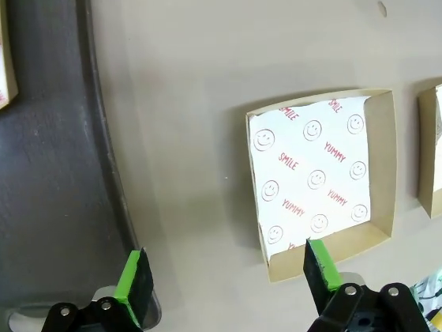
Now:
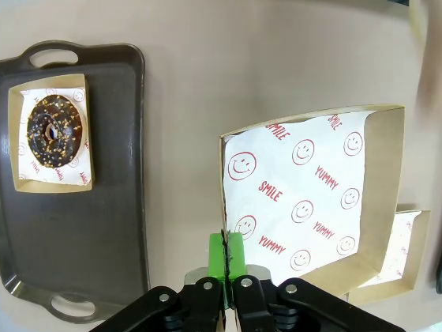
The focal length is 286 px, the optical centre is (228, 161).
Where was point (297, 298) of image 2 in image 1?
on the gripper
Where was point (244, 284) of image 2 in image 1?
on the gripper
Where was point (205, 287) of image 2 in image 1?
on the gripper
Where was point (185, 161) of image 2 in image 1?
[163, 27]
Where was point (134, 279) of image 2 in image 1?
[115, 257]
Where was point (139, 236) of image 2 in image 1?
[106, 178]
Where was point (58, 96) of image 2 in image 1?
out of view
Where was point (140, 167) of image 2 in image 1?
[88, 51]
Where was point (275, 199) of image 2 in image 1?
moved
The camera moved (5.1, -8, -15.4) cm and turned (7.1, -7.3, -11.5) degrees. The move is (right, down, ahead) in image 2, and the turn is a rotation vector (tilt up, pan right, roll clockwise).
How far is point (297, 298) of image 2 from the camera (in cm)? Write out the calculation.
In image 1: it moves with the camera, so can't triangulate
Depth by eye: about 9.3 cm
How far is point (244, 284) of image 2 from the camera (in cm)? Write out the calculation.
In image 1: it moves with the camera, so can't triangulate
Depth by eye: about 10.3 cm
